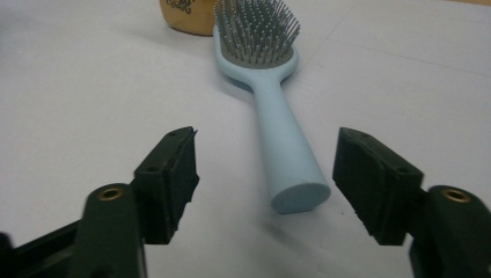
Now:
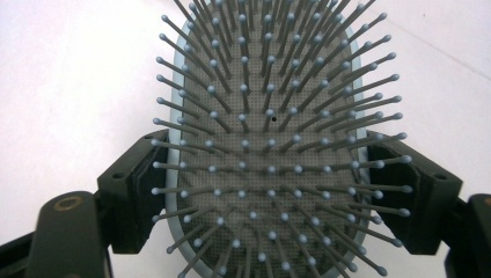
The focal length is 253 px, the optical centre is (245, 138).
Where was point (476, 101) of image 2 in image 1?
[436, 79]
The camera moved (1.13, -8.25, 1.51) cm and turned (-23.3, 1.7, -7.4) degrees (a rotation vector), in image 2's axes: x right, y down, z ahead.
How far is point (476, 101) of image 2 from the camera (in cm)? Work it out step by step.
Match in image 1: (436, 79)
Lens distortion: small
Corrected for the turn = (436, 79) rotated by (23.3, -1.7, 7.4) degrees = (471, -13)
Shift in y = -13 - 101 = -114 px
Pixels from centre = -13 - 138 = -151 px
Depth = (focal length * move down - pixels from centre * move ahead) / shift = (253 * (-8.25) - (-151) * 1.51) / (-114) = (-2087.25 - (-228.01)) / (-114) = -1859.24 / (-114) = 16.3 cm
